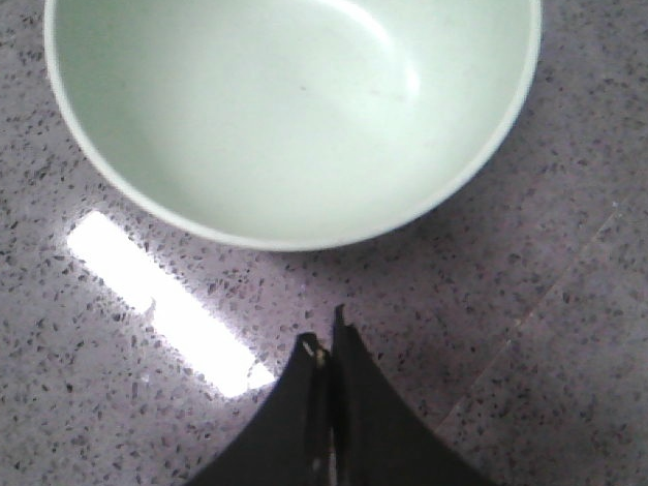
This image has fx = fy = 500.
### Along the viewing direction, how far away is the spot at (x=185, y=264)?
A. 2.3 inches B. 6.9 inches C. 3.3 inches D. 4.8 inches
B.

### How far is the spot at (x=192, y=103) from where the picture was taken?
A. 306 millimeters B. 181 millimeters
B.

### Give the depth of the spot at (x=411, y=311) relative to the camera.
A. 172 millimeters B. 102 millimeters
A.

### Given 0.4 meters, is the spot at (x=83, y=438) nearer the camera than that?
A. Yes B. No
A.

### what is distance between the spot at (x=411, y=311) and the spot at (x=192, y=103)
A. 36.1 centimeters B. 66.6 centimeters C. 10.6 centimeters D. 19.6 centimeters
C.

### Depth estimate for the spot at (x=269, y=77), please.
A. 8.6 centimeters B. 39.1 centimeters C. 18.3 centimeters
C.

